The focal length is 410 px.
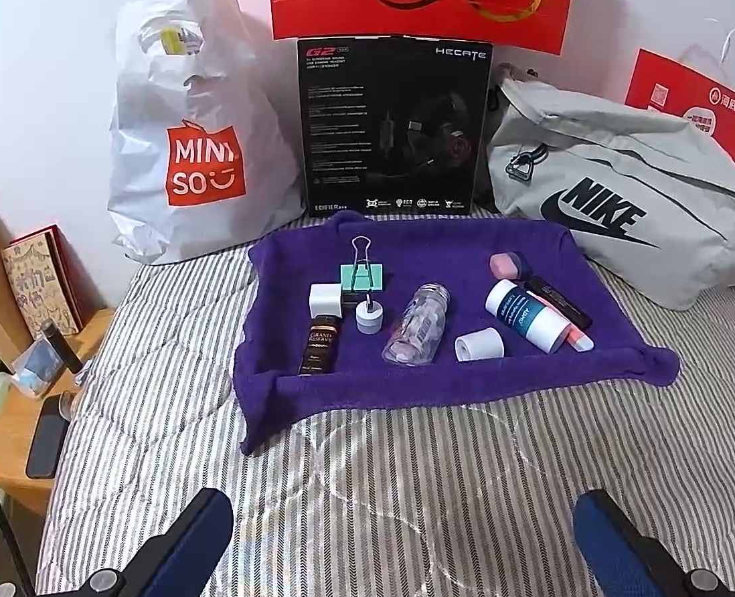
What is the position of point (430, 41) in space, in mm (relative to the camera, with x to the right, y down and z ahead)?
(59, -284, 381)

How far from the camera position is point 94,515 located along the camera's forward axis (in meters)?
0.244

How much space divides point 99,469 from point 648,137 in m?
0.658

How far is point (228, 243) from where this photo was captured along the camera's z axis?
475 millimetres

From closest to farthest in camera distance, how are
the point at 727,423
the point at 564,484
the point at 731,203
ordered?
the point at 564,484 < the point at 727,423 < the point at 731,203

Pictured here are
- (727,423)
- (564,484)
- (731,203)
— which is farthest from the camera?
(731,203)

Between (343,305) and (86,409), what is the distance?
0.905 feet

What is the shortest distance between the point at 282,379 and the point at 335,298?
4.00 inches

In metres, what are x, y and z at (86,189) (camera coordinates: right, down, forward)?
(-0.475, -0.207, 0.564)

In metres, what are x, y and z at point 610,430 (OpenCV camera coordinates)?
(0.201, 0.103, 0.284)

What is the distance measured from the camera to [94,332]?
2.172 feet

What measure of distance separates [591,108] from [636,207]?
12.2cm

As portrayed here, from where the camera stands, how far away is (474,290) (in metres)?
0.409

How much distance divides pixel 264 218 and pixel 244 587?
0.390 m

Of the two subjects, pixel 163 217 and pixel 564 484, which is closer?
pixel 564 484

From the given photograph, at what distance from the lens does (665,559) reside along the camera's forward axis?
57 mm

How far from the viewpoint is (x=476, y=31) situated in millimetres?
365

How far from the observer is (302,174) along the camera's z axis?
1.669 ft

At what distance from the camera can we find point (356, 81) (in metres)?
0.414

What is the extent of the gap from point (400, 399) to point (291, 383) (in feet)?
0.275

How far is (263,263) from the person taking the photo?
40.6 cm

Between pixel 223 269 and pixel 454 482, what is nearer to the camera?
pixel 454 482
